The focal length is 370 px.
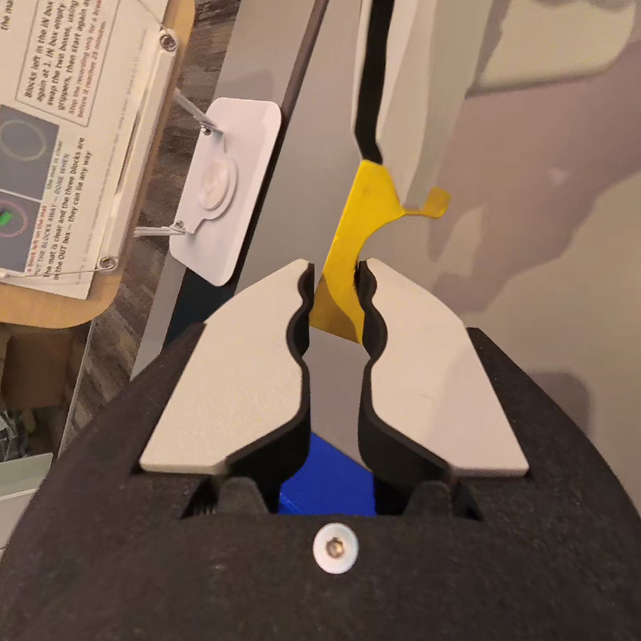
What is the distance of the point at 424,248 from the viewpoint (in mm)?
287

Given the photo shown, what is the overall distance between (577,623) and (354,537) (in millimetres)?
27

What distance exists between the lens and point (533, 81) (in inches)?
3.35

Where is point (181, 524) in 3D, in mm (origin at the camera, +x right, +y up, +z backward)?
(-19, -28, -56)

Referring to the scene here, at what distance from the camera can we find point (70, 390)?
2969mm

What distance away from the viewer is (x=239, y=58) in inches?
18.23

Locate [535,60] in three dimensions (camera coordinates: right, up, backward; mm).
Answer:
(52, 64, -82)

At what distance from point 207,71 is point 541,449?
2.356m

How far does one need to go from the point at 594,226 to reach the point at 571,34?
171 mm

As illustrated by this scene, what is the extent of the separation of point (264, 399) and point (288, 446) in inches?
0.41

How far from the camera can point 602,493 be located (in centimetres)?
6.1

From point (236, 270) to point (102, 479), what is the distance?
0.399 m

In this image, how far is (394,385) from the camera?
8.0 cm

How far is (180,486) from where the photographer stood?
2.52 inches

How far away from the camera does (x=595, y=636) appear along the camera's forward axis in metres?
0.044

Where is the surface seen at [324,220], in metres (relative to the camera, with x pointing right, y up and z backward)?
(0.004, 0.100, -0.357)

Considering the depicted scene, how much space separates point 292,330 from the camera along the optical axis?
0.095 m
